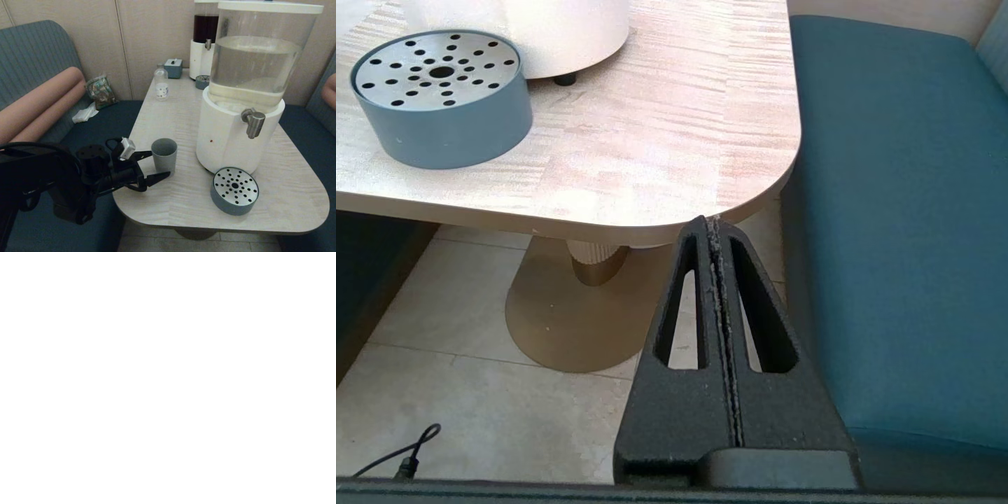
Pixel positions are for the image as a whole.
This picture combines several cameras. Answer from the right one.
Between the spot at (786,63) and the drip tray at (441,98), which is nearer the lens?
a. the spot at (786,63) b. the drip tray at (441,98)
b
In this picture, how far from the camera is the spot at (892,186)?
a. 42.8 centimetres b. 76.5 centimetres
b
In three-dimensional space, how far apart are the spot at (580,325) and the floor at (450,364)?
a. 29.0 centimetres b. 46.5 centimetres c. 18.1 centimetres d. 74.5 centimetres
a
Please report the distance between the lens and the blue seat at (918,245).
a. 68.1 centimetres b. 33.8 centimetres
a
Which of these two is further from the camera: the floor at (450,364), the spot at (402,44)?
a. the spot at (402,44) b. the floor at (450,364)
b
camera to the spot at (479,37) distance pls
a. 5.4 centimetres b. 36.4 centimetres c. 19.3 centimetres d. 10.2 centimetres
b
